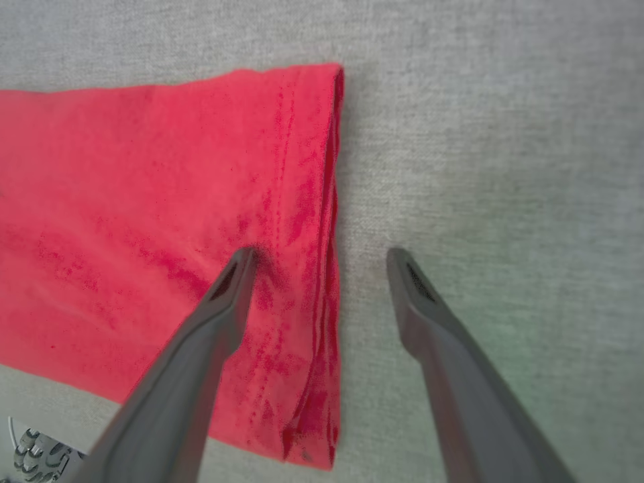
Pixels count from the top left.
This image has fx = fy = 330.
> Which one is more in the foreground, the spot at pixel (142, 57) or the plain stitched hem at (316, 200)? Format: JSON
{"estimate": "plain stitched hem at (316, 200)"}
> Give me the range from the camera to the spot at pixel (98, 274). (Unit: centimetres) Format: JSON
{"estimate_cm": 14.2}
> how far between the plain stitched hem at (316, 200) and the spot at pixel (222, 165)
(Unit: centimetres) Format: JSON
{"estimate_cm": 3.8}
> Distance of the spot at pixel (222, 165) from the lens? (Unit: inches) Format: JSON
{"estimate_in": 4.5}
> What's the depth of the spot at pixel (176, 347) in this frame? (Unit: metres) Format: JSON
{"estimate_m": 0.070}
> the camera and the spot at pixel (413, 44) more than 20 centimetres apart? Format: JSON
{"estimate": false}
